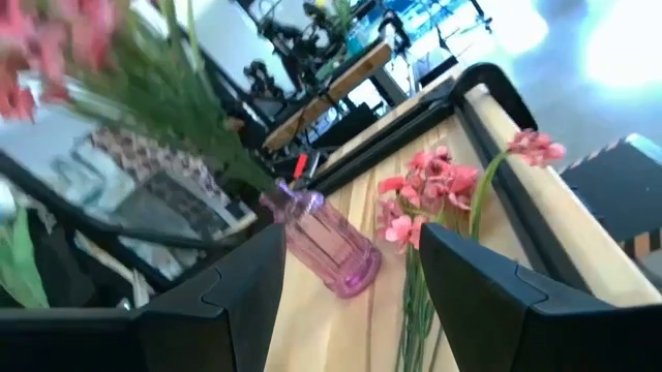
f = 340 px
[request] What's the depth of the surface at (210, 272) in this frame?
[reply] 71 mm
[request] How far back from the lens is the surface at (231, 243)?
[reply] 667 mm
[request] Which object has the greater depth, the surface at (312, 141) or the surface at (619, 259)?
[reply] The surface at (312, 141)
